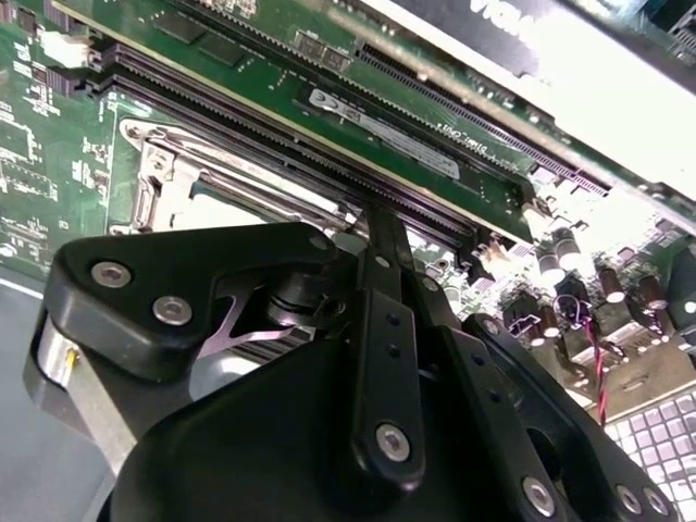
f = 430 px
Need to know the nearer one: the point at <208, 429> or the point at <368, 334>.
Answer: Pretty sure it's the point at <208, 429>.
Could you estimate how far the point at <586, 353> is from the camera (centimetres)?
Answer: 17.9 centimeters.
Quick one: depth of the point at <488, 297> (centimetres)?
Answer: 18.7 centimeters or so.
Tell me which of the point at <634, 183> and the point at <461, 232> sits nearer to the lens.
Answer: The point at <634, 183> is closer.
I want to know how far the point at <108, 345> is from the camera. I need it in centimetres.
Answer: 6.9 centimeters from the camera.
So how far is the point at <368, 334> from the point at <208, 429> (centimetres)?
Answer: roughly 3.4 centimeters
